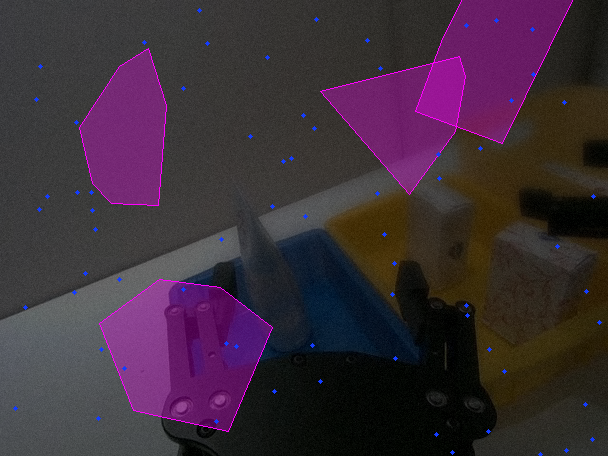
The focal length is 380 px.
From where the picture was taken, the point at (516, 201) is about 38.5 cm away.
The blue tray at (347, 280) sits 35.7 cm from the camera.
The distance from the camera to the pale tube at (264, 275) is 30.3 cm.
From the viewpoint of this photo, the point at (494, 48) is 67.0 cm away.
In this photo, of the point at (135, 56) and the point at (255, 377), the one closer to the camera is the point at (255, 377).
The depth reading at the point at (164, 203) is 53.0 cm.
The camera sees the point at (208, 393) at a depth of 11.0 cm.
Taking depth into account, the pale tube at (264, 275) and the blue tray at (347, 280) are 9.2 cm apart.
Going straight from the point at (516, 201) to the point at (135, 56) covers 45.3 cm.
